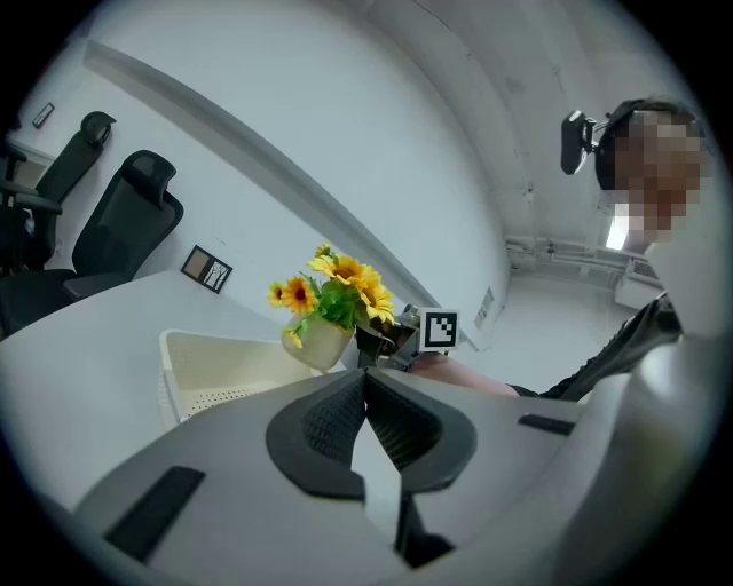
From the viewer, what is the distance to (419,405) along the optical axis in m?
0.06

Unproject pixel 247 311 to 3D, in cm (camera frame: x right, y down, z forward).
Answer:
(-60.3, 11.9, 79.5)

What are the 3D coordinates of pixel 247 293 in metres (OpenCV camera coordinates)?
(-0.597, 0.023, 0.790)

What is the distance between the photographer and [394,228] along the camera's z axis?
3.240ft

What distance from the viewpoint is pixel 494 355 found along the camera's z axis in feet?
6.83

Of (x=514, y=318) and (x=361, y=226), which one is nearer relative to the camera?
(x=361, y=226)

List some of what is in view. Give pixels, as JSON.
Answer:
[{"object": "small cream pot", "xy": [317, 342]}]

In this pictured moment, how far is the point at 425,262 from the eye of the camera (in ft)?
3.88

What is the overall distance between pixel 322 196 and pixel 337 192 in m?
0.10

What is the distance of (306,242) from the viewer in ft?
2.92

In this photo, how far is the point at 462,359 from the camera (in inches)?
83.49

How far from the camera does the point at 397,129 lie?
850mm

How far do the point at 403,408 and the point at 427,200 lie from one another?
1.29 m

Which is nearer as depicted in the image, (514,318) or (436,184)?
(436,184)

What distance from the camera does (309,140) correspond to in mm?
641

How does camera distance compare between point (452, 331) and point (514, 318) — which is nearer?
point (452, 331)

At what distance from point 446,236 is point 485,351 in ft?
6.68

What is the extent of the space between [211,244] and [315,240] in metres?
0.53
